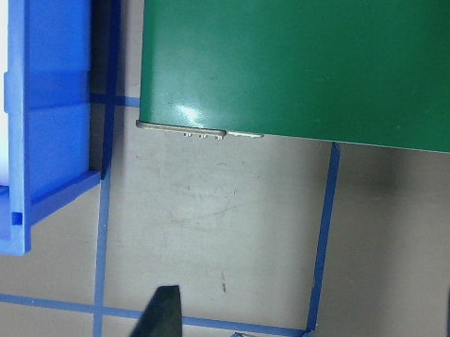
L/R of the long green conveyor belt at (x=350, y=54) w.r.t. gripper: right
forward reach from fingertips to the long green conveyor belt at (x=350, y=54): 0.233 m
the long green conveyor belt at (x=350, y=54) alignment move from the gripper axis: 0.043 m right, 0.103 m up
